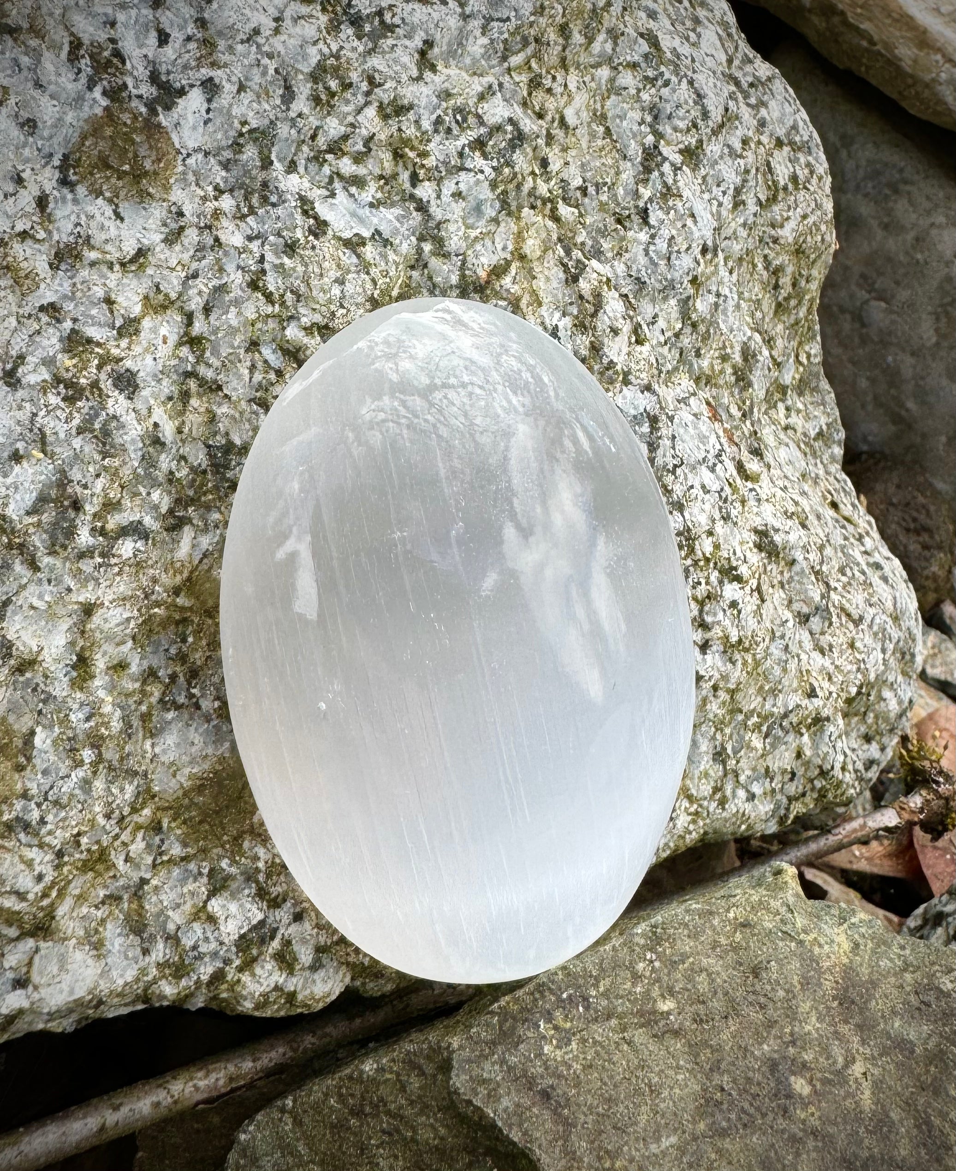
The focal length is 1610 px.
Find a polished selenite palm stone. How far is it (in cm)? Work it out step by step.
Position in the image: (456, 642)
Edge pixels: (423, 300), (489, 979)
Size in pixels = √((489 − 423)² + (979 − 300)²) = 682 px
Physical size ≈ 6.9 cm
Depth = focal length × physical size ÷ size in pixels = 1610 × 6.9 ÷ 682 = 16.3 cm
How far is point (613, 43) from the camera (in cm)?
20.7
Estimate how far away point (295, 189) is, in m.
0.19
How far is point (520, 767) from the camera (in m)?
0.16
